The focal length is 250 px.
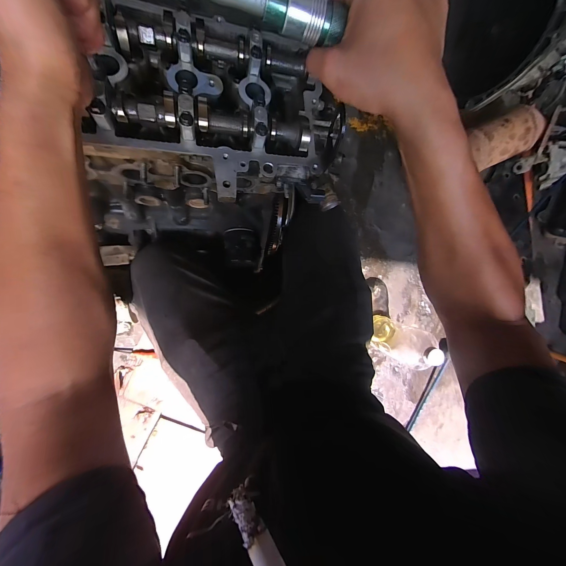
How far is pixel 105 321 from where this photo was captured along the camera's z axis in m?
0.234

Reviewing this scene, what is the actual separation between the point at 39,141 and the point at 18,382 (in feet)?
0.601

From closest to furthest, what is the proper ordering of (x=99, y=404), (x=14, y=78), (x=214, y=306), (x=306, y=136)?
1. (x=14, y=78)
2. (x=99, y=404)
3. (x=306, y=136)
4. (x=214, y=306)

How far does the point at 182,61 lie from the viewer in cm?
28.7

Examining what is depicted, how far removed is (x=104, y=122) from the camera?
0.251 metres

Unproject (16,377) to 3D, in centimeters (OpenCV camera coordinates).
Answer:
(-20.4, 7.3, 18.9)

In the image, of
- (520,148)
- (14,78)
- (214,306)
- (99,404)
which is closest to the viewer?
(14,78)

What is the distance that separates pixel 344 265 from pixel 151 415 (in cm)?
74.8

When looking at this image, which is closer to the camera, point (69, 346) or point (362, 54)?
point (362, 54)

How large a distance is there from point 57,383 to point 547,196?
136.3 cm

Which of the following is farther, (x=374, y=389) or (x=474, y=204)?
(x=374, y=389)

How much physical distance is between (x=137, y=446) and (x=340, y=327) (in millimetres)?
755

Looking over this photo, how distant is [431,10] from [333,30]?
0.069 m

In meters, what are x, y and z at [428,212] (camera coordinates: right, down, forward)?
(0.141, -0.068, 0.239)

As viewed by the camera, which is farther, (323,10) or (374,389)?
(374,389)

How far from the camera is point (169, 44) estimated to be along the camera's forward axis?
0.279 metres

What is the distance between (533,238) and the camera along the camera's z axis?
0.912m

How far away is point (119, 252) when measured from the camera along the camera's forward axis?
50.1cm

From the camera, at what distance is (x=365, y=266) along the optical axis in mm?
845

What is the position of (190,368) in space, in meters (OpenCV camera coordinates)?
(-0.164, 0.152, 0.436)

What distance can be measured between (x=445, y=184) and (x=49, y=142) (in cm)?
31.9

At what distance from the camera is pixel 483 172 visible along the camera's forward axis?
89.0 centimetres

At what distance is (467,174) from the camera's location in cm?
21.1
